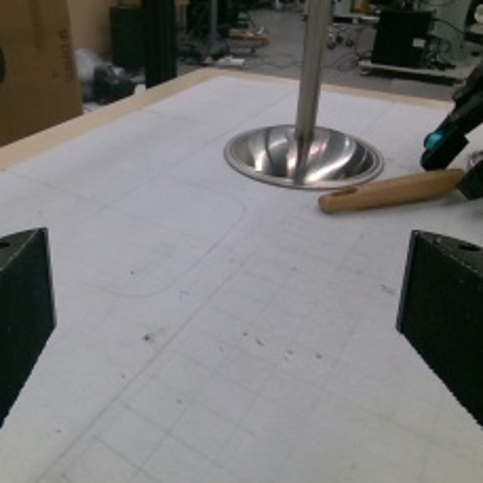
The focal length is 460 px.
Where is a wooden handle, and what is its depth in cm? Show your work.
Pixel: (410, 188)
Edge pixels: (319, 206), (458, 179)
Apparent size = √((458 - 319)² + (206 - 179)²) = 142 px
True size ≈ 11.7 cm
Distance = focal length · true size / apparent size = 460 · 11.7 / 142 = 37.9 cm
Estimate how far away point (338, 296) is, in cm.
27.9
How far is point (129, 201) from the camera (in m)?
0.39
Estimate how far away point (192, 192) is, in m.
0.40
